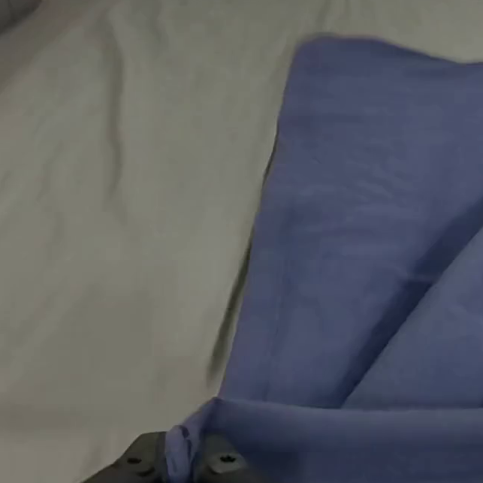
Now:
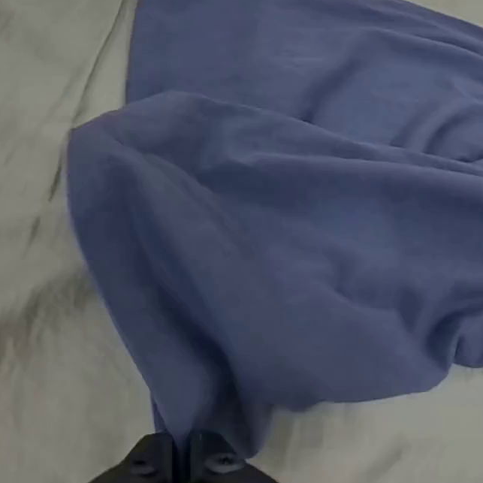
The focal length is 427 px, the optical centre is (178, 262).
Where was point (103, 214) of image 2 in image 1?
out of view
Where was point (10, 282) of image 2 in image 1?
out of view
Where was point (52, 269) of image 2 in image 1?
out of view
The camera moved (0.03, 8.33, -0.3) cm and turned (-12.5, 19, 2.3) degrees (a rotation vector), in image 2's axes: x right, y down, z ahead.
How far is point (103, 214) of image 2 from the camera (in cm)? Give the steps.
Match in image 1: out of view, so can't triangulate
Depth by eye ≈ 17.1 cm
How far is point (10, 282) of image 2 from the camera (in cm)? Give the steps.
Match in image 1: out of view, so can't triangulate
Depth by eye ≈ 16.6 cm
